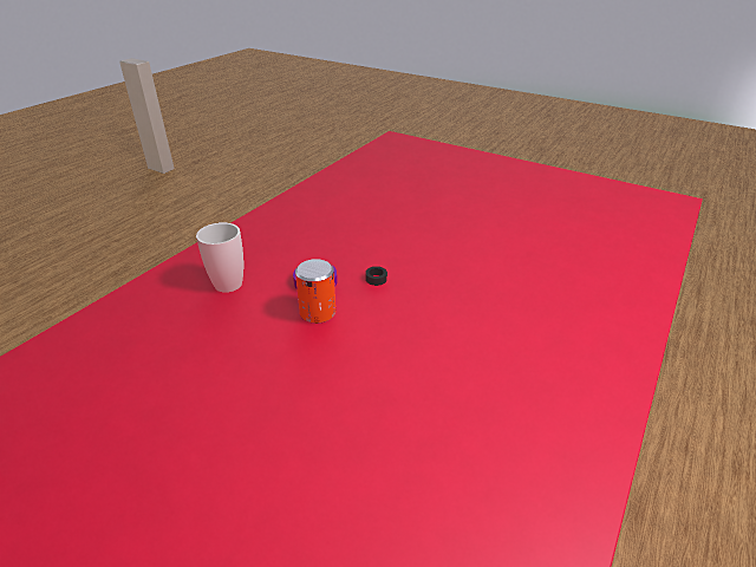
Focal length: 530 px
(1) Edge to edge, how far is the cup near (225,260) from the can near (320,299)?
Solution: approx. 15 centimeters
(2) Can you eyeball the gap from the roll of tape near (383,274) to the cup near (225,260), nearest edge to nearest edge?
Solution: approx. 26 centimeters
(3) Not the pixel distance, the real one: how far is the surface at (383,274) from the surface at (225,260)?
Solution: approx. 34 centimeters
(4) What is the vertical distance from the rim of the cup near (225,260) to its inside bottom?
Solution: approx. 12 centimeters
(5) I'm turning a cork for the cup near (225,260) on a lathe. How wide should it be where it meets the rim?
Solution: approx. 8 centimeters
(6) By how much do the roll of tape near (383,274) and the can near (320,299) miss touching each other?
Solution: approx. 11 centimeters
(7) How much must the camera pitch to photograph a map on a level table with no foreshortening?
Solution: approx. 54°
